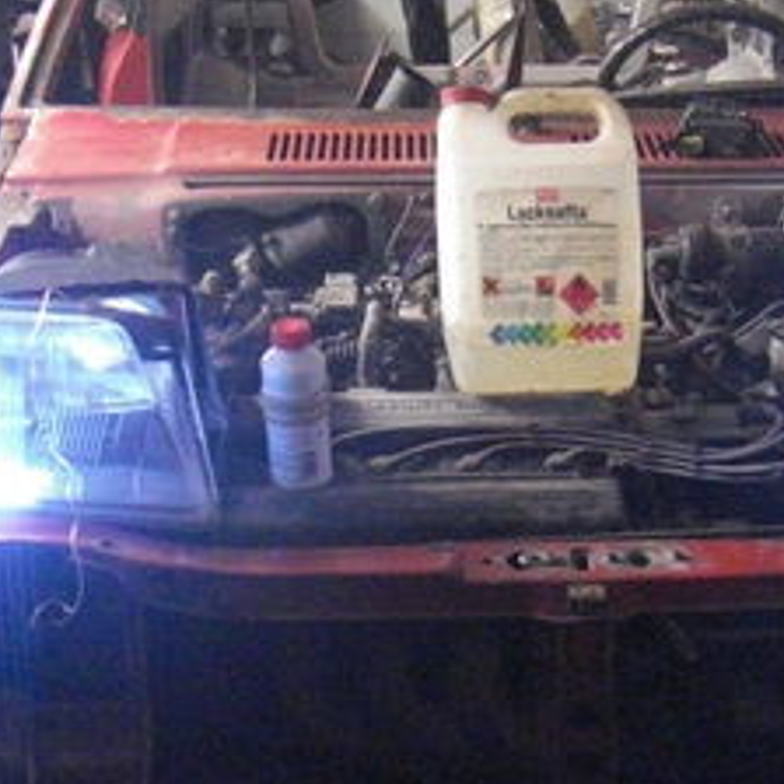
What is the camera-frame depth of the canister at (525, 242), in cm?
179.0
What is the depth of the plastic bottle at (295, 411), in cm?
160.0
